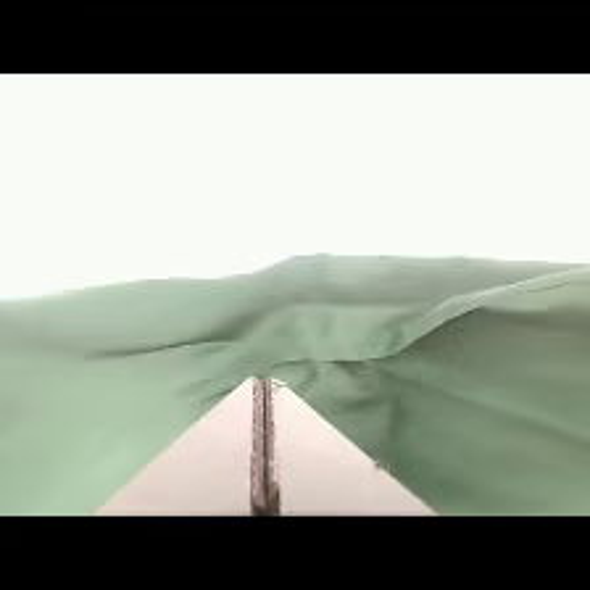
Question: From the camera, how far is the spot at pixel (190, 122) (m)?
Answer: 0.329 m or so.

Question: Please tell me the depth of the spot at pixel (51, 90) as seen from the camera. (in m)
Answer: About 0.278 m.

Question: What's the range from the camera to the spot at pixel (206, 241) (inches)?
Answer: Somewhere near 13.8 in.

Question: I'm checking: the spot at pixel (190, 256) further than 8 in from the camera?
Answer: yes

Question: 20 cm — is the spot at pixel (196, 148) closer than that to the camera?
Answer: no

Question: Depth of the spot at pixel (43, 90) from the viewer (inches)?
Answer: It's about 10.9 in away.

